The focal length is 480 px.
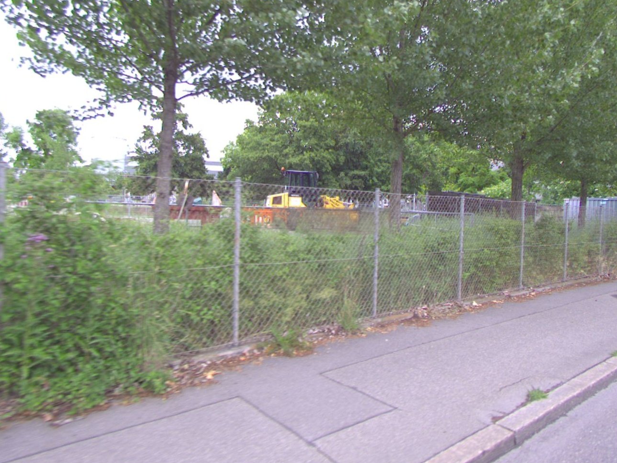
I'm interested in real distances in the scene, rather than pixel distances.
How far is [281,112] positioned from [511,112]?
3.79 m

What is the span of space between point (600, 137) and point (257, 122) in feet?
123

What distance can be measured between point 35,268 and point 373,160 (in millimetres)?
42805

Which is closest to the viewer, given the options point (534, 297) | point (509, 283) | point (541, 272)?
point (534, 297)

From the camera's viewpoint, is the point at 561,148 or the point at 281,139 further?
the point at 281,139

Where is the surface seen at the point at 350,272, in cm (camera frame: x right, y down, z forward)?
(51, 48, 596)

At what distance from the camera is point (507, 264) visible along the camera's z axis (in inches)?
327

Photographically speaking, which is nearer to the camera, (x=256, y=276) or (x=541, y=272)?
(x=256, y=276)

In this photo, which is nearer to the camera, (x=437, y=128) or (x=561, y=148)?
(x=437, y=128)

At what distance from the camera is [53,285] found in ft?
12.2

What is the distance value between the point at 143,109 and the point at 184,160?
47234mm

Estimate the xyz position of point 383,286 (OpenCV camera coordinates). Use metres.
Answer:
(1.11, 0.78, 7.14)

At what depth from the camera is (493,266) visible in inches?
325

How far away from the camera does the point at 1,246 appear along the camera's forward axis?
3229 millimetres

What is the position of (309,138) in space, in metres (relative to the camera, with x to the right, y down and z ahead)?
(0.09, -8.22, 43.39)

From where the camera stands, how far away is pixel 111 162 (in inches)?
150

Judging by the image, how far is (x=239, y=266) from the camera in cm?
454

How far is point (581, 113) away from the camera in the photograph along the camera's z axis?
1074 centimetres

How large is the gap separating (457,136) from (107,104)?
5.98 meters

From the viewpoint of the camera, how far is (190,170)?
162ft

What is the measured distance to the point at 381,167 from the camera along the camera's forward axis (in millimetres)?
47141

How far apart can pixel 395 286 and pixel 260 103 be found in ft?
9.86

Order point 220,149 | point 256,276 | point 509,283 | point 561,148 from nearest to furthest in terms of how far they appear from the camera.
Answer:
point 256,276 < point 509,283 < point 561,148 < point 220,149
